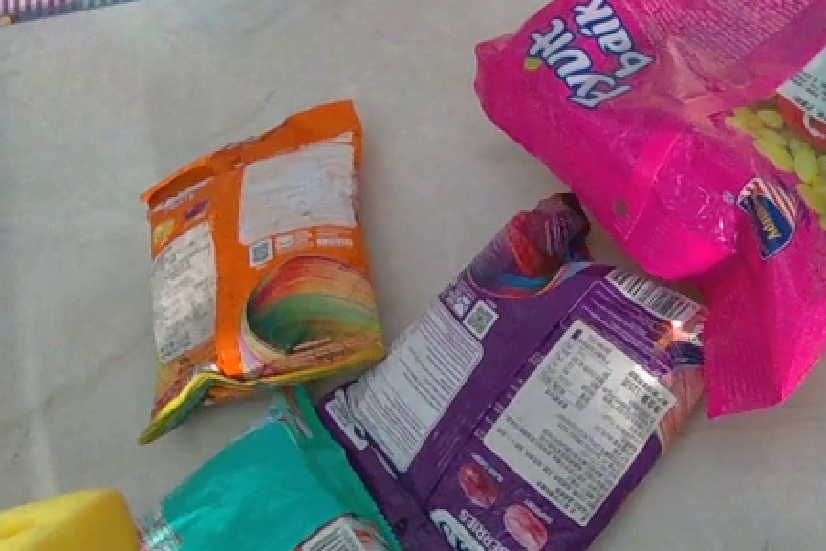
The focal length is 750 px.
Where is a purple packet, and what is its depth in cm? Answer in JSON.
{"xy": [513, 418], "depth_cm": 28.3}
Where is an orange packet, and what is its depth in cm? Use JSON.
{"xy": [262, 293], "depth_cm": 34.2}
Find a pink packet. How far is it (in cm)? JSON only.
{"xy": [805, 88], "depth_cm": 30.0}
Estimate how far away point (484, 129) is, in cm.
40.9
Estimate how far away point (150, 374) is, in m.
0.390
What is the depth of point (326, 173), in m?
0.382
